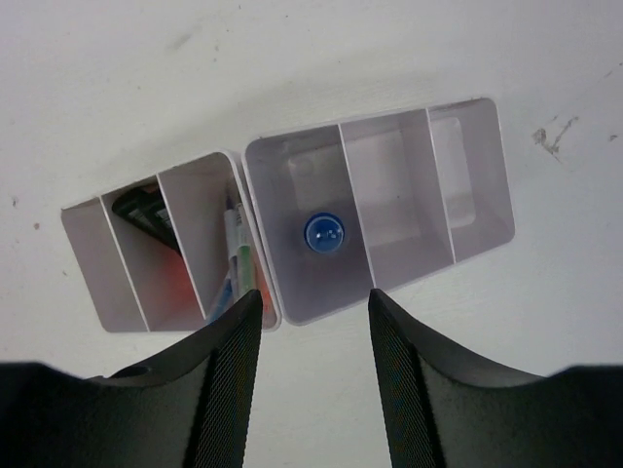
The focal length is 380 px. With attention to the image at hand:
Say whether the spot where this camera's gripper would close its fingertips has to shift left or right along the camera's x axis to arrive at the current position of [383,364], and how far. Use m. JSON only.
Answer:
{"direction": "right", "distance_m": 0.021}

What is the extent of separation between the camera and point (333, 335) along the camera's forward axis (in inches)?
13.31

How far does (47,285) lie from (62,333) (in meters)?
0.048

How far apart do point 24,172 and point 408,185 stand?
12.79 inches

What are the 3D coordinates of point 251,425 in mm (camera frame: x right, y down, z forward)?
(-64, 175, 359)

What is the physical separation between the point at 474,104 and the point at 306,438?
31.7 cm

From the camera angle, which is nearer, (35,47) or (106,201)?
(106,201)

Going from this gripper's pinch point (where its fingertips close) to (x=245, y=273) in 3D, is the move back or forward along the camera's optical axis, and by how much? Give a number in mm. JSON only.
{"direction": "forward", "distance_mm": 63}

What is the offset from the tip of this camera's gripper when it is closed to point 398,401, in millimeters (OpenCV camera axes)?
(21, 23, -53)

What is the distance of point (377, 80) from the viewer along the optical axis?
0.975ft

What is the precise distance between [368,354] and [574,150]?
237 millimetres

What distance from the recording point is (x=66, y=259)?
0.338 meters

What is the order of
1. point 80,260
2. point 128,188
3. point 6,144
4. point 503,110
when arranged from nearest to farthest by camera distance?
1. point 128,188
2. point 80,260
3. point 503,110
4. point 6,144

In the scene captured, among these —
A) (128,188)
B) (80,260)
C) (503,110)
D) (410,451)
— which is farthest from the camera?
(503,110)

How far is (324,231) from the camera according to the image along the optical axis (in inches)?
8.37

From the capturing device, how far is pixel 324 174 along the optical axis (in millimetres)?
309

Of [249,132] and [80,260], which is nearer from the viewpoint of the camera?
[80,260]

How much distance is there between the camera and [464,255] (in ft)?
0.775

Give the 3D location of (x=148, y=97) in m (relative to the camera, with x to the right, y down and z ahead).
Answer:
(-0.139, -0.116, 0.308)

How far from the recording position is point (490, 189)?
26.8 centimetres

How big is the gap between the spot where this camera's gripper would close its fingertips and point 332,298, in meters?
0.068

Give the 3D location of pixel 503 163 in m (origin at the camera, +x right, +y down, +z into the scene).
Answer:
(0.114, -0.048, 0.236)

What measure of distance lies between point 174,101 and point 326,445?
333 mm

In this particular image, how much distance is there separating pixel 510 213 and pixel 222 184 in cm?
19.0

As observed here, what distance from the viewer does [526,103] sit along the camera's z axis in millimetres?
295

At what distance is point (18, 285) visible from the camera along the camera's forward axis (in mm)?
344
